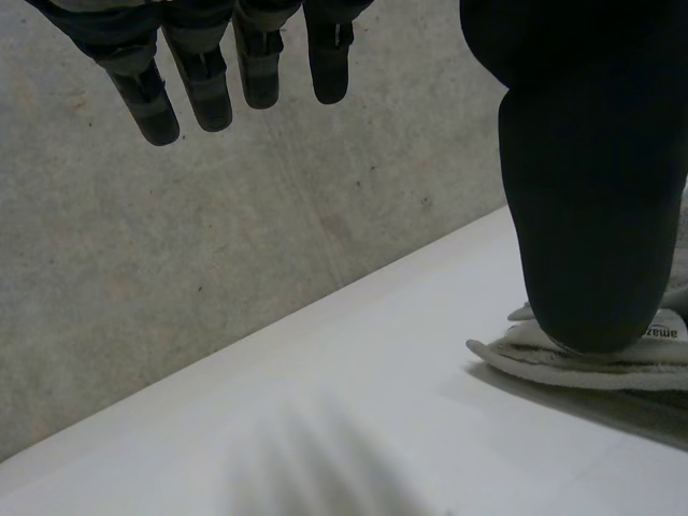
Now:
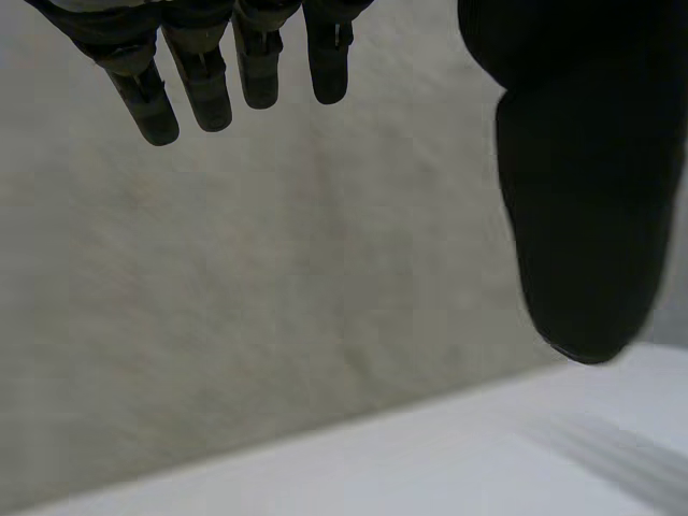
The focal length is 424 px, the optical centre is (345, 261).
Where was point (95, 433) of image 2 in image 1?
[110, 345]
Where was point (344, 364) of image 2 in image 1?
[328, 233]
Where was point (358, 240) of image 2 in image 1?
[310, 111]
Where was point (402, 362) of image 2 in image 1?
[381, 220]
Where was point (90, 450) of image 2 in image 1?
[111, 362]
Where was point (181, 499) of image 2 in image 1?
[209, 372]
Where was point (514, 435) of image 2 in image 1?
[495, 243]
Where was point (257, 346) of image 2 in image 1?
[241, 232]
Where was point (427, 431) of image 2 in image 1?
[418, 266]
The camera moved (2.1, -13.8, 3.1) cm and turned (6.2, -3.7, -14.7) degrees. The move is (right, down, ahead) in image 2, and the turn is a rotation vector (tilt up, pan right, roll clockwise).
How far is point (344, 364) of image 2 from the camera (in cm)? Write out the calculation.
Same point in image 1: (328, 233)
Lens distortion: small
Corrected for the turn = (328, 233) rotated by (-6.2, 3.7, 14.7) degrees = (357, 279)
Shift in y = 279 - 364 = -85 px
Pixels from centre = 279 - 261 = 18 px
Depth = (focal length × move down - pixels from centre × move ahead) / shift = (424 × (-13.8) - 18 × 3.1) / (-85) = (-5851.2 - 55.8) / (-85) = -5907 / (-85) = 69.5 cm
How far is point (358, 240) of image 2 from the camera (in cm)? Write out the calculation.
Same point in image 1: (310, 111)
Lens distortion: small
Corrected for the turn = (310, 111) rotated by (-6.2, 3.7, 14.7) degrees = (370, 160)
Shift in y = 160 - 240 = -80 px
Pixels from centre = 160 - 261 = -101 px
Depth = (focal length × move down - pixels from centre × move ahead) / shift = (424 × (-13.8) - (-101) × 3.1) / (-80) = (-5851.2 - (-313.1)) / (-80) = -5538.1 / (-80) = 69.2 cm
